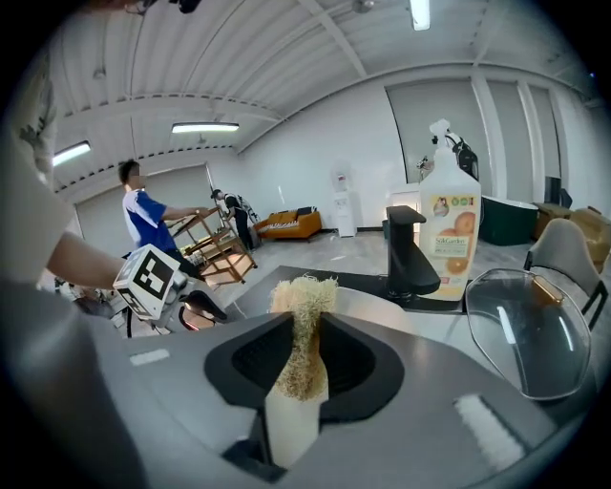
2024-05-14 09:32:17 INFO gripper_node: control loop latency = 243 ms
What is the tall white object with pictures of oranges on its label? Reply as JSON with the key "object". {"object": "bottle"}
Give the depth of the scrubber at 305,291 relative to the camera. Use centimeters. Roughly is fine. 11 centimeters.
What's the range from the camera to pixel 218,310 (centimeters)? Roughly is fine. 24 centimeters.
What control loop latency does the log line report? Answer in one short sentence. The control loop latency is 243 ms.
How much larger is the depth of pixel 351,112 than that of pixel 347,302 (centimeters)? Roughly is fine. 163 centimeters.
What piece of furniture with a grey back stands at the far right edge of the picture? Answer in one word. Chair
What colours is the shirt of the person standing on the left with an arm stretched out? Blue and white
Check whether pixel 320,300 lies at a greater depth than pixel 419,268. Answer yes or no. No.
